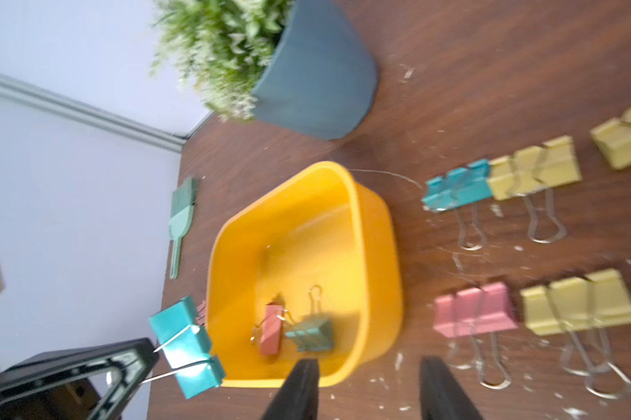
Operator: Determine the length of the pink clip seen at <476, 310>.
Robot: Approximately 5.2 cm
